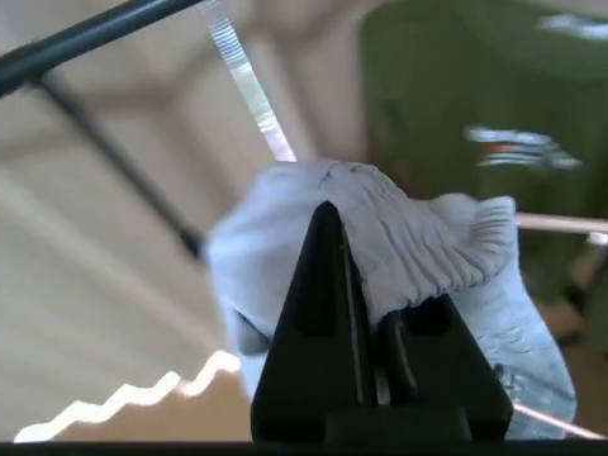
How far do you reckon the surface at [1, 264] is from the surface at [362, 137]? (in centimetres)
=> 73.5 centimetres
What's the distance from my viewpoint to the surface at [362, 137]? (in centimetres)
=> 74.3 centimetres
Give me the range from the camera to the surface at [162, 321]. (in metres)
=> 1.124 metres
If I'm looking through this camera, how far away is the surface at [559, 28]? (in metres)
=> 0.421 metres
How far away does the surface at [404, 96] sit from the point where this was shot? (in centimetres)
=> 61.0 centimetres
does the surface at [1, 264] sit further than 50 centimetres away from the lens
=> Yes
